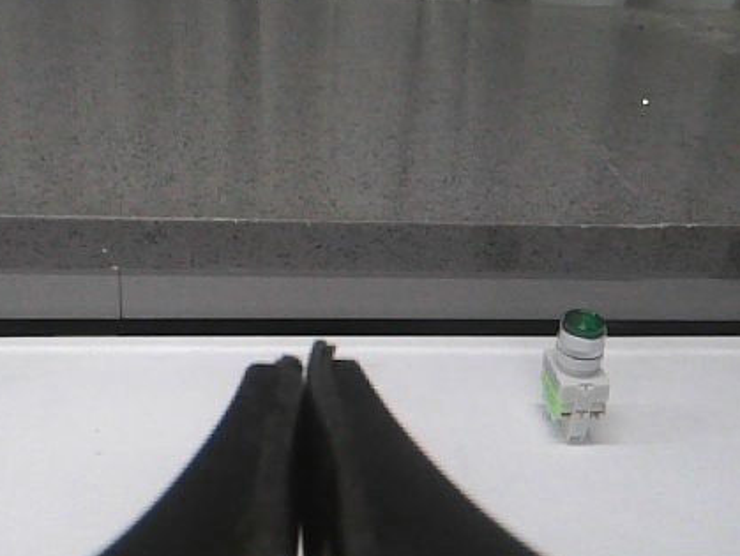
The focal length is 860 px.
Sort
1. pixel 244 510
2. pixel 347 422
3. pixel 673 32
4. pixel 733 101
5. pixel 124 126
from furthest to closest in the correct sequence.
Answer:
pixel 673 32 → pixel 733 101 → pixel 124 126 → pixel 347 422 → pixel 244 510

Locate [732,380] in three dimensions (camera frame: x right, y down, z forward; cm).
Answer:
(24.8, 6.9, 63.0)

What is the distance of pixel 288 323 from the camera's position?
63.2 centimetres

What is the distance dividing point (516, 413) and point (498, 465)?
0.05m

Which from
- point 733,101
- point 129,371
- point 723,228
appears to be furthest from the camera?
point 733,101

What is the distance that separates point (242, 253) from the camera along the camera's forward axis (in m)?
0.58

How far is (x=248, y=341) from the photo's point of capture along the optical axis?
0.62 metres

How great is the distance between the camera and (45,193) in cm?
57.3

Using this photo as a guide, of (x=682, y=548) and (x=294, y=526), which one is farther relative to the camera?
(x=682, y=548)

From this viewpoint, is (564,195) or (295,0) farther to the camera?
(295,0)

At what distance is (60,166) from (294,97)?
0.24 meters

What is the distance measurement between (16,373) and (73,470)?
10.3 cm

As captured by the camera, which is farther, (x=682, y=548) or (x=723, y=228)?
(x=723, y=228)

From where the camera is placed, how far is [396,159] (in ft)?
2.21

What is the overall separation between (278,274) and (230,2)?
56.9 cm

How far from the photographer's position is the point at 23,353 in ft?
1.89

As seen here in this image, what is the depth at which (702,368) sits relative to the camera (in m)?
0.64

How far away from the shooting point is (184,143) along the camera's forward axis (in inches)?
26.28

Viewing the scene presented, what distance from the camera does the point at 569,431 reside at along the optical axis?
552 millimetres

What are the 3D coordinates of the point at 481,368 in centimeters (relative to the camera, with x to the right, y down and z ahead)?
(7.7, 6.2, 61.6)

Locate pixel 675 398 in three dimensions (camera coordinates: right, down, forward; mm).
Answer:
(202, 79, 606)

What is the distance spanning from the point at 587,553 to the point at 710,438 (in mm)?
140

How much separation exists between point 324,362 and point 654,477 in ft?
1.53
